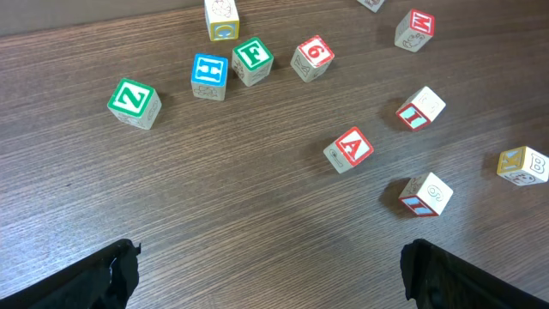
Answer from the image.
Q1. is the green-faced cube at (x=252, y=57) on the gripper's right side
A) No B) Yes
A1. A) No

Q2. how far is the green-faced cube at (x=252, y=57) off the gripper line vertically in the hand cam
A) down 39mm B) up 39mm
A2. B) up 39mm

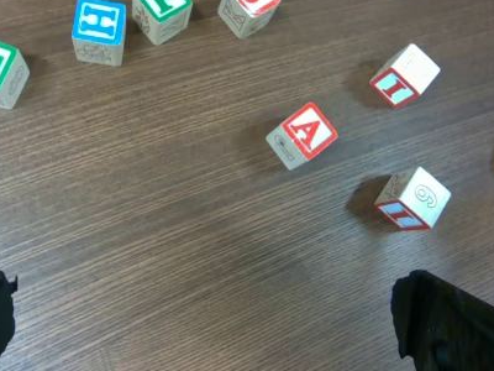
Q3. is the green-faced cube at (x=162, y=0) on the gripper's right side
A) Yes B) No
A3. B) No

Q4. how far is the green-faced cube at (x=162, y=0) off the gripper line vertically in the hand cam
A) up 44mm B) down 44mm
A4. A) up 44mm

